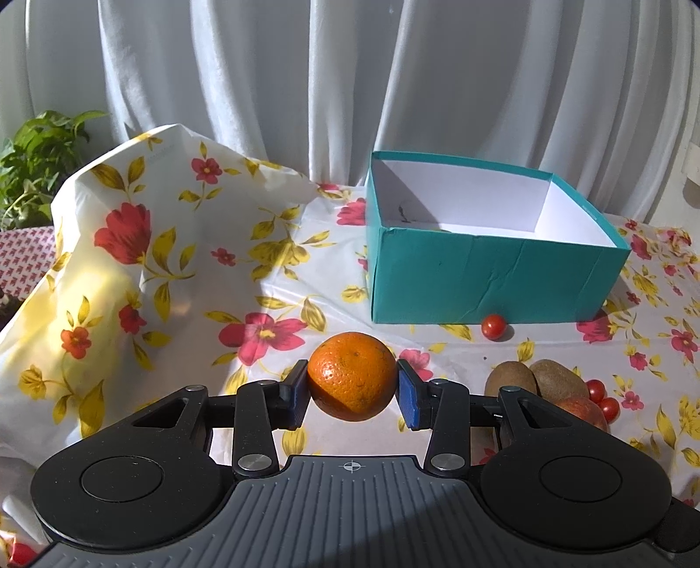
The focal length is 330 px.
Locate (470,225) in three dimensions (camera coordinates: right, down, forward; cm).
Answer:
(18.5, -9.8, 47.4)

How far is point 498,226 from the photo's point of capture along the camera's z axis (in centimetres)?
47.2

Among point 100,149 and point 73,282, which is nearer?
point 73,282

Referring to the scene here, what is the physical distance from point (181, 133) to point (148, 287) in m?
0.20

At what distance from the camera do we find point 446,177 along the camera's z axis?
426 millimetres

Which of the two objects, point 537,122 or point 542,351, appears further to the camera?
point 537,122

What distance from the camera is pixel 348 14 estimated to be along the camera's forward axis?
1.106 feet

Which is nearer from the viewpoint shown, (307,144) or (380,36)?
(380,36)

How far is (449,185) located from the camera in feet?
1.42

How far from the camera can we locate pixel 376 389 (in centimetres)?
12.1

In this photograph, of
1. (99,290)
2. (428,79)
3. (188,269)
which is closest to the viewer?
(99,290)

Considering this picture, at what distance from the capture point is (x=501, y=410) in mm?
86

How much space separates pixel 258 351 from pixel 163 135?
280 millimetres

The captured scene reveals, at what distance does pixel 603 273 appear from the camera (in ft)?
0.90

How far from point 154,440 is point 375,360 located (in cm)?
8.6

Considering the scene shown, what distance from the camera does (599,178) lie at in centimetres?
53.0

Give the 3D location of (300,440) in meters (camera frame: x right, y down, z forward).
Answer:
(-0.038, 0.116, 0.231)

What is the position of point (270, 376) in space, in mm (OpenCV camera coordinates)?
(-68, 75, 269)

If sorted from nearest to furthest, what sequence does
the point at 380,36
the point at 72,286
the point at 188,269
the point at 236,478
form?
the point at 236,478
the point at 72,286
the point at 188,269
the point at 380,36

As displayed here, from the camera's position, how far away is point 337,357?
4.91 inches

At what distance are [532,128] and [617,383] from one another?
45.8cm

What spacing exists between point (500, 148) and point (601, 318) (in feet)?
1.18

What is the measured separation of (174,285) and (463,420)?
1.074ft
